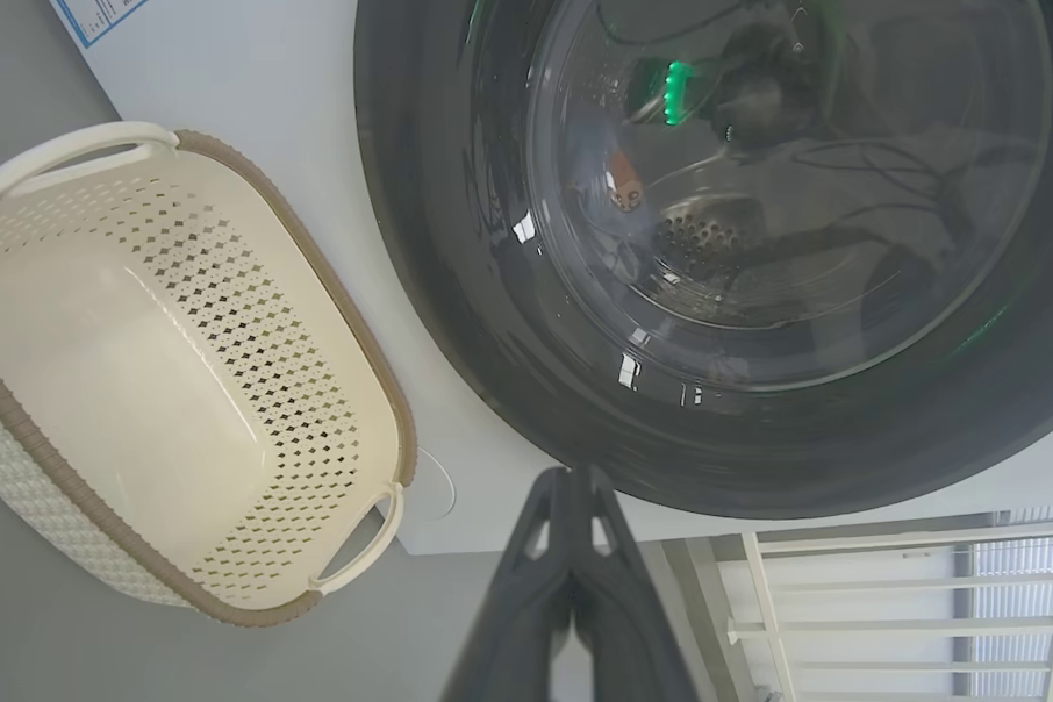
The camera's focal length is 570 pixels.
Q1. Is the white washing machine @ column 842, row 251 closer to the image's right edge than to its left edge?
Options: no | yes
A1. yes

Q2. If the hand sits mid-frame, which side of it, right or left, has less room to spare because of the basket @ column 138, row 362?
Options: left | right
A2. left

